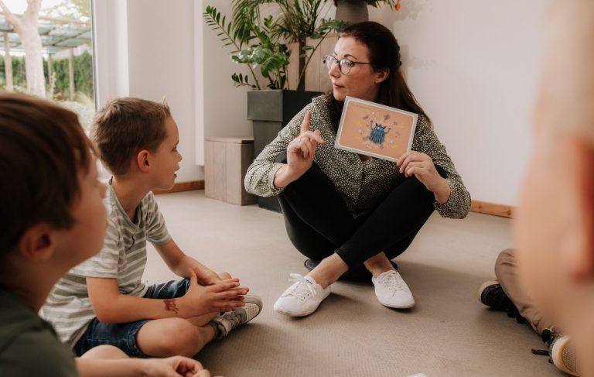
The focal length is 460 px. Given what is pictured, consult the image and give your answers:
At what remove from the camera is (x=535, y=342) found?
1.16 meters

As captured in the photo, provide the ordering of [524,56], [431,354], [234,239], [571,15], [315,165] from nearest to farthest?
1. [571,15]
2. [431,354]
3. [315,165]
4. [234,239]
5. [524,56]

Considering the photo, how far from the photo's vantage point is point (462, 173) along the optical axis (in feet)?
9.14

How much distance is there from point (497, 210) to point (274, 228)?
1.33 metres

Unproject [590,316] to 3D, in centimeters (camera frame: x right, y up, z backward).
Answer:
(15, -6, -23)

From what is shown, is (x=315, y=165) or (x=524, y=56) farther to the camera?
(x=524, y=56)

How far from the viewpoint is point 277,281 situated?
1.52 metres

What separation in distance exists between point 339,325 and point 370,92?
79 cm

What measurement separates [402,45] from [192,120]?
1.46m

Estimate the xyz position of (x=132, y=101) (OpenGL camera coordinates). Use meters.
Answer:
(-0.36, 0.19, -1.01)

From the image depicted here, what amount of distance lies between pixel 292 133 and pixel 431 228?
1.10 meters

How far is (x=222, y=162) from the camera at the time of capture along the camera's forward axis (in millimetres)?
2920

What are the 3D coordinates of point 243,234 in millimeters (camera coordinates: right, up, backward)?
(-244, -211, -2104)

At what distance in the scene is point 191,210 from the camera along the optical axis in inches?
102

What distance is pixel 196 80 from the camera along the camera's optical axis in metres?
3.11

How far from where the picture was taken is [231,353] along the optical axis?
3.51 ft

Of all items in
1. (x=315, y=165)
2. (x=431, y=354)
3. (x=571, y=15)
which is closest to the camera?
(x=571, y=15)

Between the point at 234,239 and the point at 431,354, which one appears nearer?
the point at 431,354

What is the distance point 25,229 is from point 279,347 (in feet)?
2.45

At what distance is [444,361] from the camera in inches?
41.2

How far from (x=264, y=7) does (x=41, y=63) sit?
1488 millimetres

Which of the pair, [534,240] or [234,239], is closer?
[534,240]

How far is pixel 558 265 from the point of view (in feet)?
0.77
